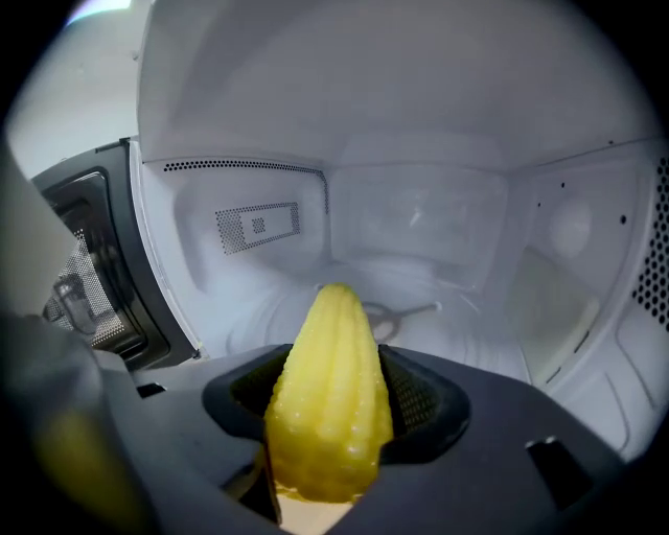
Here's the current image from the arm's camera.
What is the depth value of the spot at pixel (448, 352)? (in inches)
4.5
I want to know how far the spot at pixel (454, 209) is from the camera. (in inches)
7.7
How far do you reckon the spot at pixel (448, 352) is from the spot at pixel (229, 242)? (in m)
0.262
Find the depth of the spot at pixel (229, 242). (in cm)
17.2
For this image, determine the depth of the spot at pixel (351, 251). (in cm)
31.1
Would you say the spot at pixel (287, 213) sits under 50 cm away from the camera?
yep
